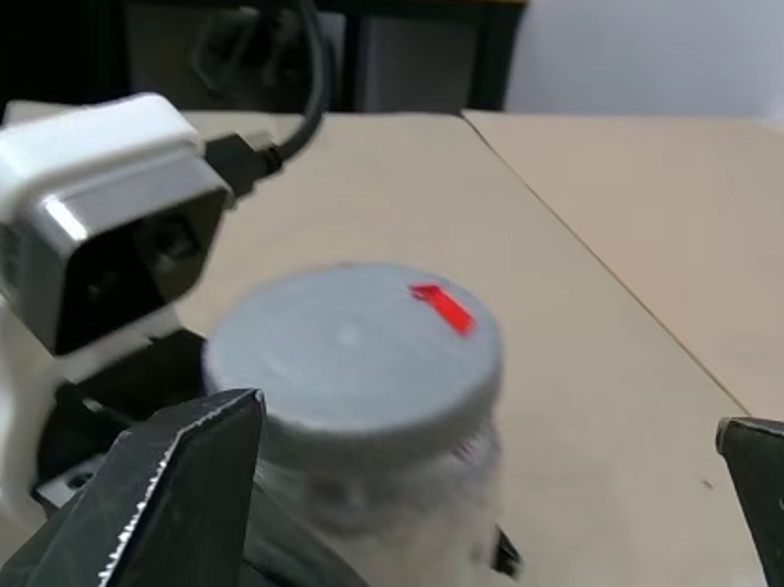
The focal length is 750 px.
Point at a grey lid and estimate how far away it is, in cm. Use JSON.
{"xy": [371, 384], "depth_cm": 12.9}
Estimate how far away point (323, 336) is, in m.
0.141
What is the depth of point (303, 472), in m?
0.126
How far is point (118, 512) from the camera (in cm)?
6.5
